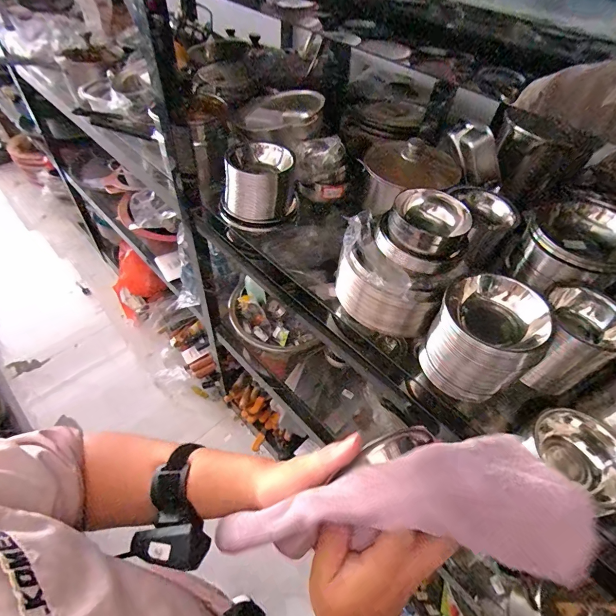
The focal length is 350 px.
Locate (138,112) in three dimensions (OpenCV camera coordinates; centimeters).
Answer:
(-41.6, -47.9, 86.4)

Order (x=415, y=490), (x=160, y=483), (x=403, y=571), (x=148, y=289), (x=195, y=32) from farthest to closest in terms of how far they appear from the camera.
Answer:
1. (x=148, y=289)
2. (x=195, y=32)
3. (x=160, y=483)
4. (x=403, y=571)
5. (x=415, y=490)

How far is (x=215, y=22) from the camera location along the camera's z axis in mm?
1179

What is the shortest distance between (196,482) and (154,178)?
93.7 cm

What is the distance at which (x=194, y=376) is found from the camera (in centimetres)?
160.6

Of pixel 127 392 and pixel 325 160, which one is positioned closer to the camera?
pixel 325 160

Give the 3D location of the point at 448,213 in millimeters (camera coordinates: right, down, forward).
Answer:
(214, -145, 538)

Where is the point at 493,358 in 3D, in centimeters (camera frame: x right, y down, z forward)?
(23.9, 6.5, 45.3)

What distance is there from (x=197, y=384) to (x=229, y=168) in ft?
3.836

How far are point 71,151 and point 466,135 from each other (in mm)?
2193

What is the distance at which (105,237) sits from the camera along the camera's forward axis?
213.5cm

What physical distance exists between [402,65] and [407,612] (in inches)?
71.57

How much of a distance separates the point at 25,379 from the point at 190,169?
168.0 cm

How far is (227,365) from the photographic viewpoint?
155.8cm

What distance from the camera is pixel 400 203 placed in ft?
1.753

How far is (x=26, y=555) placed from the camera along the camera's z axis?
219mm

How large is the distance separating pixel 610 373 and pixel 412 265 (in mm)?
309

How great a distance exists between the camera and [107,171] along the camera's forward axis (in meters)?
1.451

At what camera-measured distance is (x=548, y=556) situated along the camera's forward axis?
244 millimetres

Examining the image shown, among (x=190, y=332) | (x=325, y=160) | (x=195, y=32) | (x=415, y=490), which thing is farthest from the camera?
(x=190, y=332)

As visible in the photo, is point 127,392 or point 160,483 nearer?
point 160,483

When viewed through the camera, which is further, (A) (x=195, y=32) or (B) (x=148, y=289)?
(B) (x=148, y=289)

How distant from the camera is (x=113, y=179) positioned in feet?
4.686
